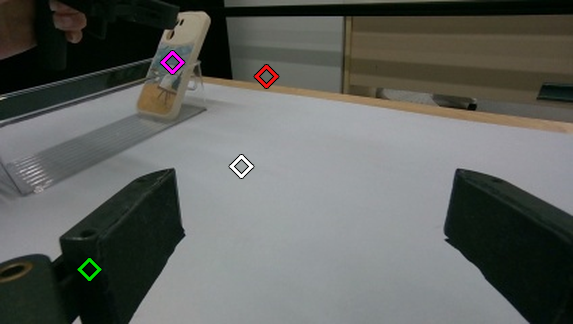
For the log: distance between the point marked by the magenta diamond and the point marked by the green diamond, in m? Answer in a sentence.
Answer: The point marked by the green diamond lies at a distance from the point marked by the magenta diamond of about 0.418 m.
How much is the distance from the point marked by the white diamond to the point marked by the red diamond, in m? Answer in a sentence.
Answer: Measured in 3D, the distance from the point marked by the white diamond to the point marked by the red diamond is 1.517 m.
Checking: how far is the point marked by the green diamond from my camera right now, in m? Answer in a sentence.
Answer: The range from the camera to the point marked by the green diamond is 0.057 m.
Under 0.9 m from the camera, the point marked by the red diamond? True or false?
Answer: false
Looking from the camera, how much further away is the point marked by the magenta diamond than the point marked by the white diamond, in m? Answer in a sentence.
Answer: The point marked by the magenta diamond sits deeper in the scene than the point marked by the white diamond, by 0.114 m.
